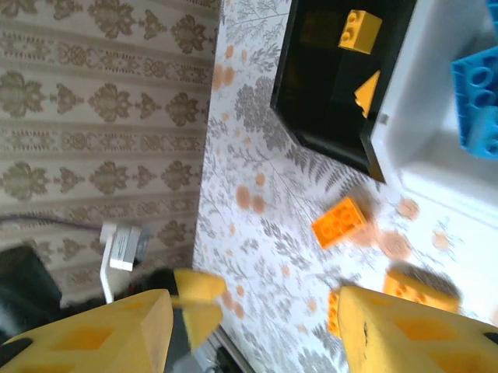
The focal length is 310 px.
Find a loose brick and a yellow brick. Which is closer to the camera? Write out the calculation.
Loose brick: pixel (339, 221), depth ≈ 31.8 cm
Yellow brick: pixel (360, 31), depth ≈ 27.4 cm
Depths: 27.4 < 31.8
Closer: yellow brick
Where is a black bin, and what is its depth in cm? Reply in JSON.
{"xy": [311, 116], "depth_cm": 33.2}
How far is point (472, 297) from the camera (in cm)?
24.2
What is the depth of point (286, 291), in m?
0.424
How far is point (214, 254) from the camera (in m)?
0.587
